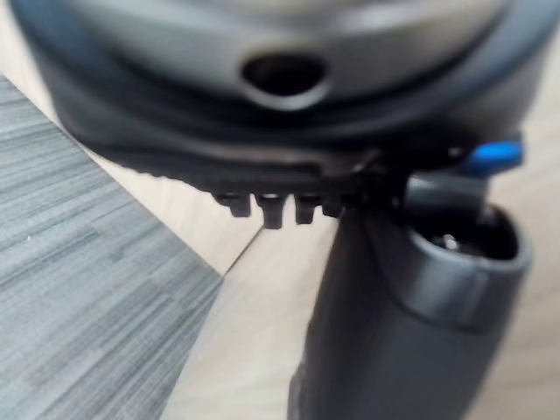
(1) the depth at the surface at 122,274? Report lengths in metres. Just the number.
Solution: 0.601
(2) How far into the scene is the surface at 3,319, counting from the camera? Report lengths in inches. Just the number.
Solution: 18.0
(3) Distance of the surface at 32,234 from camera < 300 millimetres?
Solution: no
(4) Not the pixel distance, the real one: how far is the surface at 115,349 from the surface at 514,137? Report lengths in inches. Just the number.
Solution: 26.2
